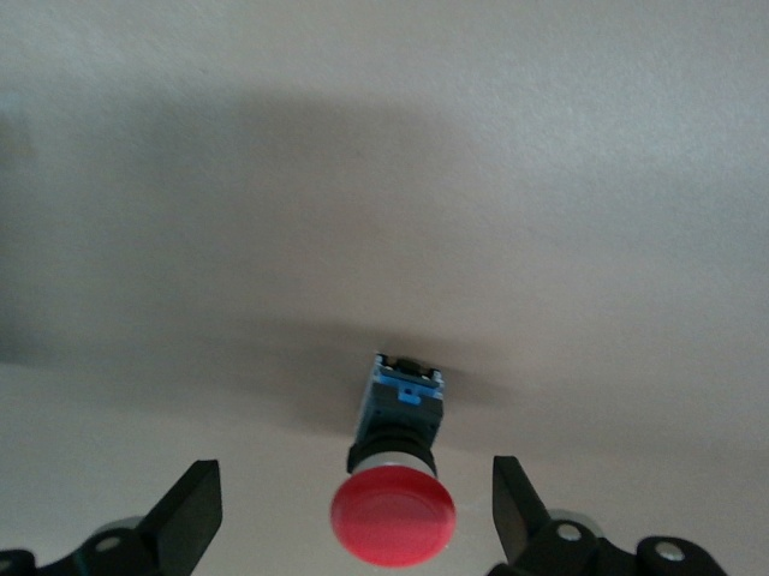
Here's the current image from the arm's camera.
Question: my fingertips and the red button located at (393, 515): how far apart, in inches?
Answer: 1.1 inches

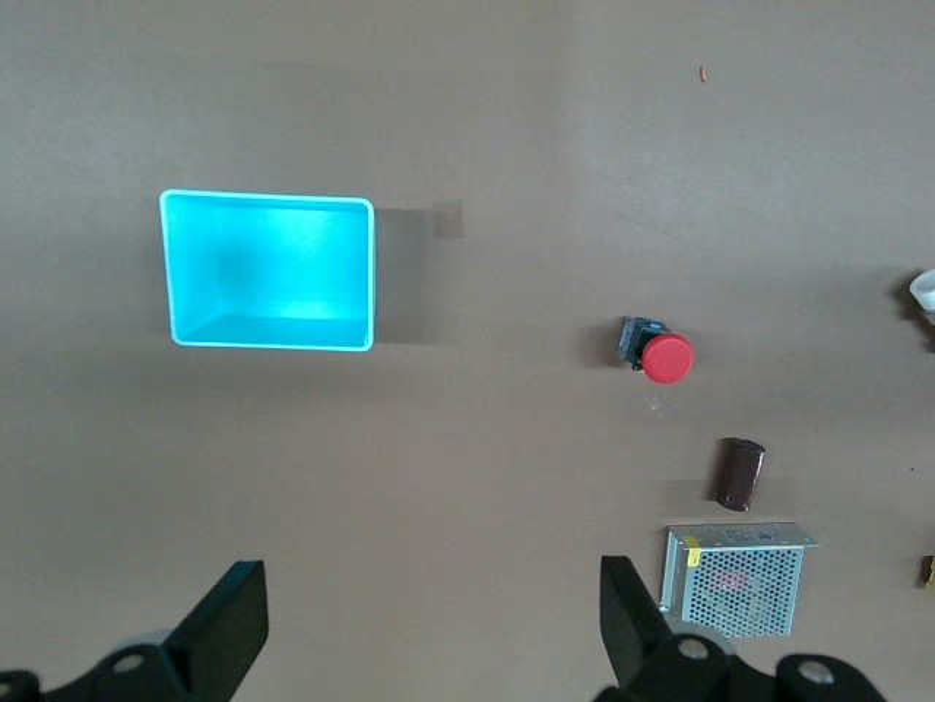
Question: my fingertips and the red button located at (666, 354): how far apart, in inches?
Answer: 11.9 inches

